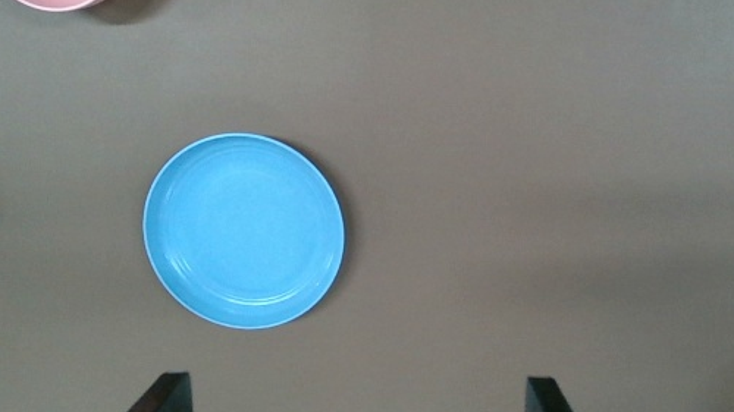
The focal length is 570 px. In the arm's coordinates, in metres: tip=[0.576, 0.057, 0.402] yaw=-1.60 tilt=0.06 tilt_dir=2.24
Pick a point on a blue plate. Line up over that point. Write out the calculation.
Blue plate: at (244, 230)
Spot straight below the gripper: (404, 182)
Gap right in the picture ≈ -0.164 m
Gap up in the picture ≈ -0.049 m
Picture right, in the arm's axes = (cos(yaw), sin(yaw)) = (cos(-1.60), sin(-1.60)) = (-0.029, -1.000)
Picture up, in the arm's axes = (-sin(yaw), cos(yaw)) = (1.000, -0.029)
Move = gap right * picture right + gap up * picture up = -0.164 * (-0.029, -1.000) + (-0.049) * (1.000, -0.029) = (-0.044, 0.165) m
New position = tip + move = (0.576, 0.057) + (-0.044, 0.165) = (0.532, 0.222) m
Length of the move = sqrt((-0.044)^2 + 0.165^2) = 0.171 m
Lined up before the move (within 0.02 m)? 0.171 >= 0.02, so no
